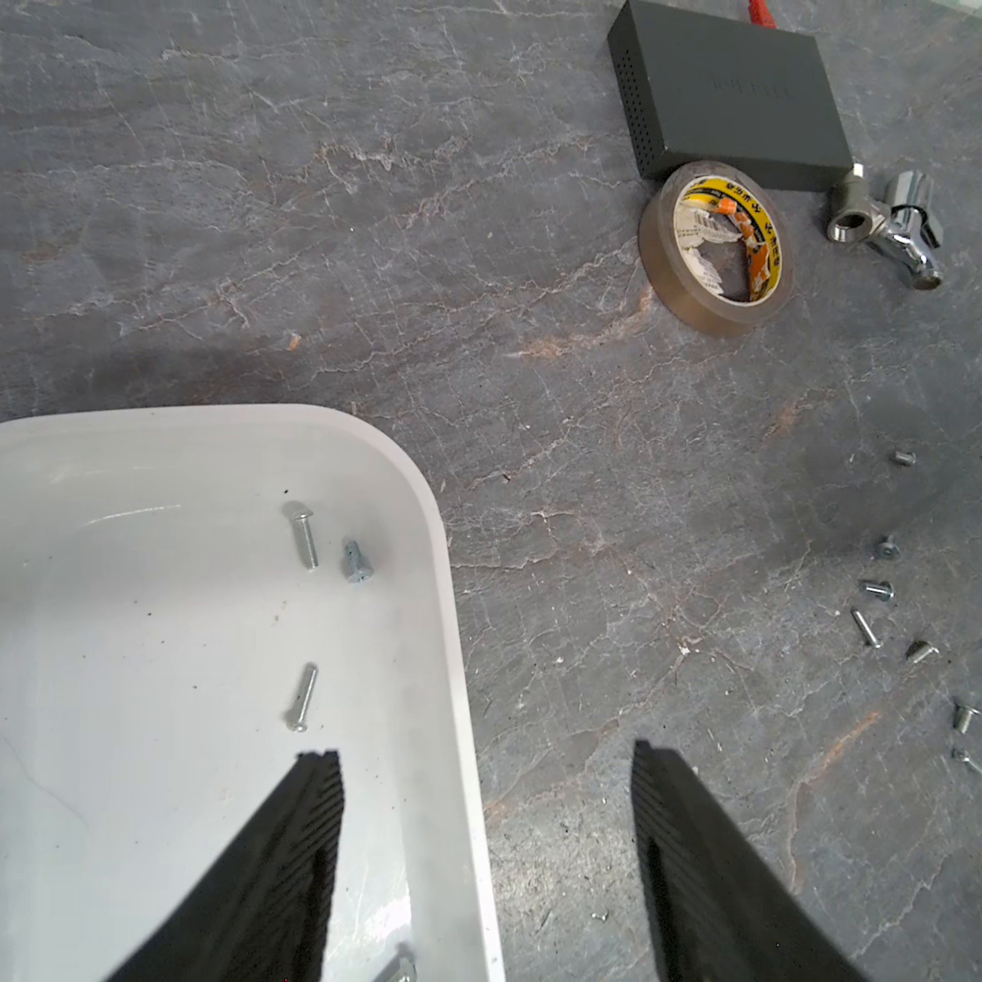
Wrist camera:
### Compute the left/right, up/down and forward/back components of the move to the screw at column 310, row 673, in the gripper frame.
Left 0.068 m / down 0.079 m / forward 0.104 m

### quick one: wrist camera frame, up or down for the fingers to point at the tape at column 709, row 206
Up

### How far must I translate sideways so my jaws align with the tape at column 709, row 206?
Right 0.143 m

